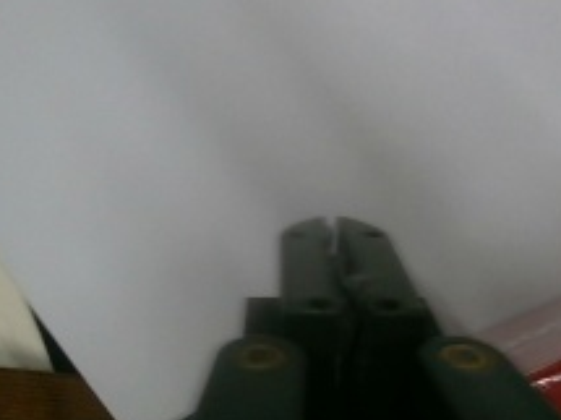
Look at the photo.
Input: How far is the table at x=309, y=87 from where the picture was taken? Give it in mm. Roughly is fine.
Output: 156 mm
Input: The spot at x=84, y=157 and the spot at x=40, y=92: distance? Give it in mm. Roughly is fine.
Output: 22 mm
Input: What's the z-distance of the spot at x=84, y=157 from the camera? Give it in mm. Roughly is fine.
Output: 151 mm
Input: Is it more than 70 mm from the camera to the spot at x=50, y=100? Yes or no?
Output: Yes
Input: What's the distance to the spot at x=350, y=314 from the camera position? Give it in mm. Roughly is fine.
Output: 82 mm
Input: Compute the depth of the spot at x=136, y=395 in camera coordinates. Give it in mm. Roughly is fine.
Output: 128 mm
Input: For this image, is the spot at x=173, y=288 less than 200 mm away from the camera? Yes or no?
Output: Yes
